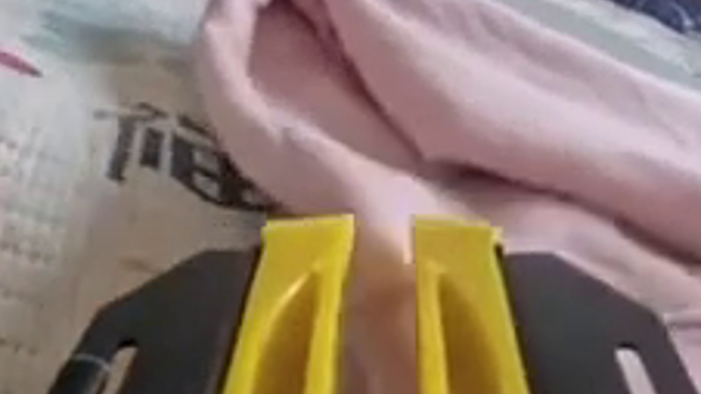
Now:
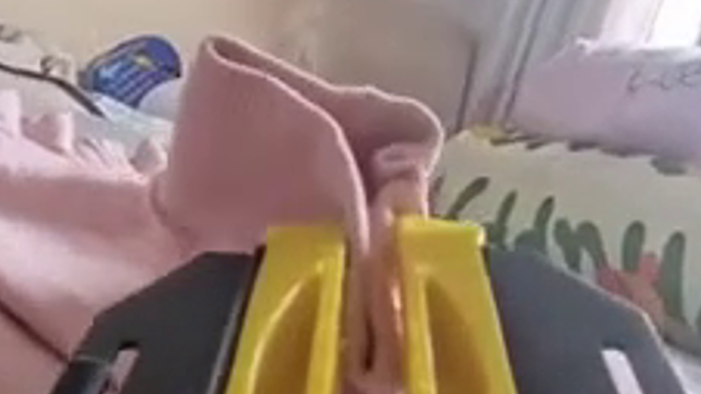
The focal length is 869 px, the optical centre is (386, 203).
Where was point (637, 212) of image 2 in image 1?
out of view
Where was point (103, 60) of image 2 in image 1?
out of view
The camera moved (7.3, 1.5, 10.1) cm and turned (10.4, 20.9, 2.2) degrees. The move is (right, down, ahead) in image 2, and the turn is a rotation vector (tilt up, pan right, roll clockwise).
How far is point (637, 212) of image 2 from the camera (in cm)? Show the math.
Match in image 1: out of view, so can't triangulate
Depth by eye ≈ 119.8 cm
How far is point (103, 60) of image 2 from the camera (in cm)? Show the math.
Match in image 1: out of view, so can't triangulate
Depth by eye ≈ 207.1 cm
